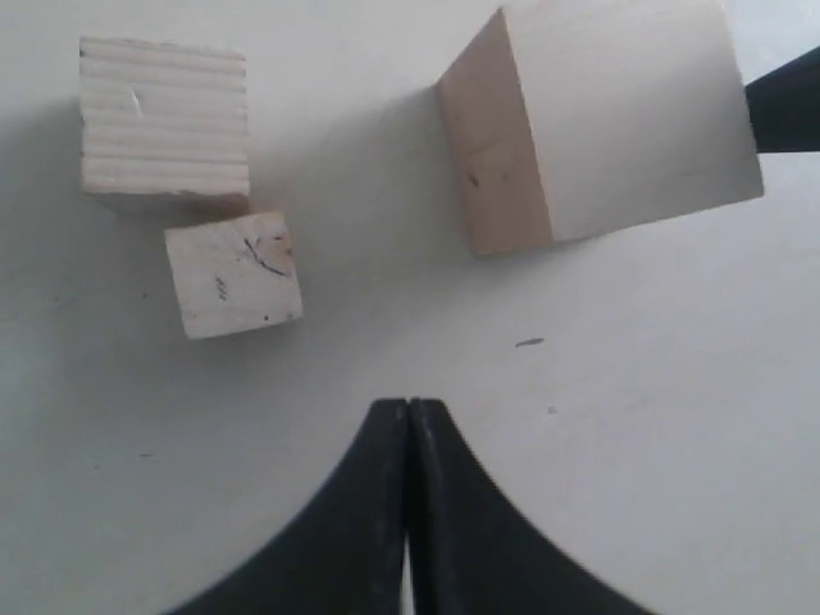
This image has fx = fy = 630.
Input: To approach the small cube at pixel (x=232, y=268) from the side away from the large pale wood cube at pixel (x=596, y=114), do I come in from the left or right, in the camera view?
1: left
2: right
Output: 1: left
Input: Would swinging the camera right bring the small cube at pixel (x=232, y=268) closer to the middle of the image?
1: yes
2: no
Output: 2: no
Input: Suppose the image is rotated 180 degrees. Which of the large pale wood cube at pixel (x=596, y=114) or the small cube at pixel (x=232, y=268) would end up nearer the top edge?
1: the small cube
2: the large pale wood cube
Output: 1: the small cube
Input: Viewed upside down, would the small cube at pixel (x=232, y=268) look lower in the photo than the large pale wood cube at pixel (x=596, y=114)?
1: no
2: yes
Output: 1: no
